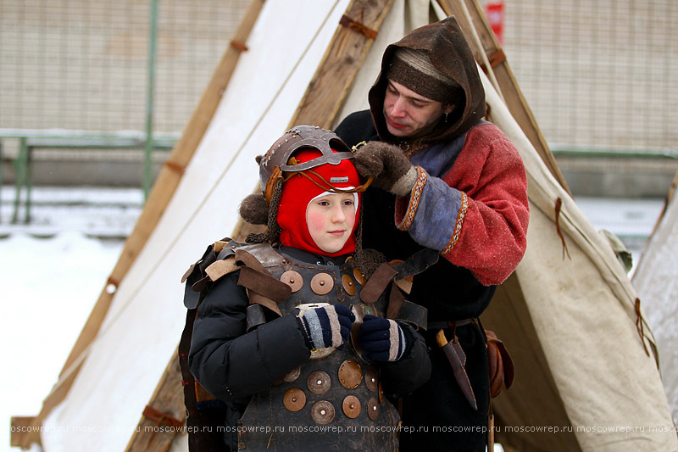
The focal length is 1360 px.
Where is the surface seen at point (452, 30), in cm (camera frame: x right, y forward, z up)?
(32, 388, 56)

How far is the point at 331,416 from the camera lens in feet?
10.8

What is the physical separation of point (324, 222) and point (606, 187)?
50.4 ft

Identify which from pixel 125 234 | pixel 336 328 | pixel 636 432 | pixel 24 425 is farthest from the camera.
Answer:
pixel 125 234

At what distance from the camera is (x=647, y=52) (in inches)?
777

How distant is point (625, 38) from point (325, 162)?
673 inches

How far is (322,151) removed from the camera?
344cm

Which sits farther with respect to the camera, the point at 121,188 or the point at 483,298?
the point at 121,188

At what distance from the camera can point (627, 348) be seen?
5.17 m

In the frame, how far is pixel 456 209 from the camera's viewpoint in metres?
3.45

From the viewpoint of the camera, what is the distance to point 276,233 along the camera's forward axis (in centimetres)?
363

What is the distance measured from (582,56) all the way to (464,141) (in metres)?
16.1

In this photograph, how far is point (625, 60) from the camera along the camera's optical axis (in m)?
19.7

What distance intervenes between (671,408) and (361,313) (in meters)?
3.46

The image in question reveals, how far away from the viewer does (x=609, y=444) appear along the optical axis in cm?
505

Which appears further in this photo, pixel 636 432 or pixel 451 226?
pixel 636 432

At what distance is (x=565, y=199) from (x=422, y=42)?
147cm

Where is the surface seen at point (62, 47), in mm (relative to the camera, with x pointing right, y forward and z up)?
(-3759, 18484, 2418)

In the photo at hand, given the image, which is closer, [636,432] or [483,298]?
[483,298]

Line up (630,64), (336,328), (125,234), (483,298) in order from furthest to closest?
(630,64), (125,234), (483,298), (336,328)

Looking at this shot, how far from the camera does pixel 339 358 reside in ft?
11.1

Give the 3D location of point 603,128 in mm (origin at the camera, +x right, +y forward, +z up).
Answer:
(3841, 19734, 1413)

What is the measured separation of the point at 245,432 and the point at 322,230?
0.54 metres
